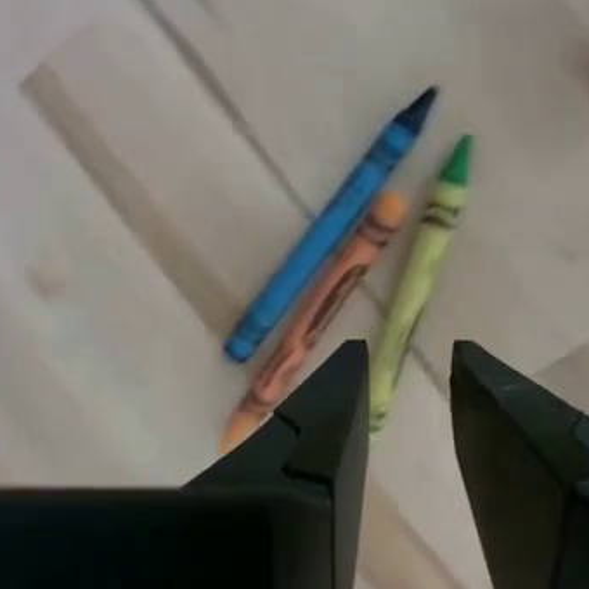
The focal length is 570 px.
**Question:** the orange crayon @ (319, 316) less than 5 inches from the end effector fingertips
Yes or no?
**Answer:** yes

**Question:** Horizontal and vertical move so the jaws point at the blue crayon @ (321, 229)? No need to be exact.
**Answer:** 1 inch to the left / 1 inch up

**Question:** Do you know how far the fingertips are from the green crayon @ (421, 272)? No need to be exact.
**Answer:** 2 inches

